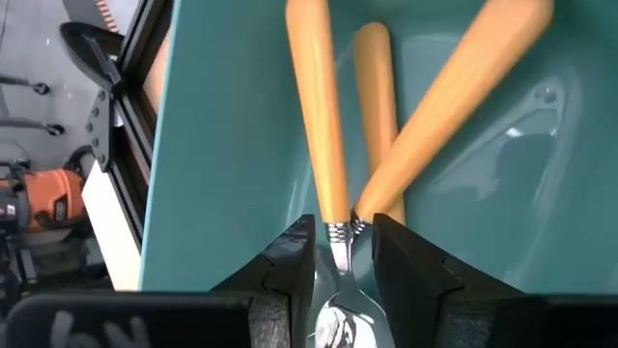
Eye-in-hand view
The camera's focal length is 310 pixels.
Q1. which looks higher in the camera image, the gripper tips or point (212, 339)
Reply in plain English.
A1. The gripper tips are higher in the camera image.

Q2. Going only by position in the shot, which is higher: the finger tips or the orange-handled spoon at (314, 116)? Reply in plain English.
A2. The orange-handled spoon at (314, 116) is higher in the shot.

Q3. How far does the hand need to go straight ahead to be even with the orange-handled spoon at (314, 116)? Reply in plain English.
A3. For the fingertips to be even with the orange-handled spoon at (314, 116), the arm must advance 2.5 cm.

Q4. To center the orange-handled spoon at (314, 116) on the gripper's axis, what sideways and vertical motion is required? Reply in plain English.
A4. Aligning the claw with the orange-handled spoon at (314, 116) in the gripper frame takes 0.9 cm to the left and 3.6 cm up.

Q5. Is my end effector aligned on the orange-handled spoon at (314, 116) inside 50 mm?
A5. yep

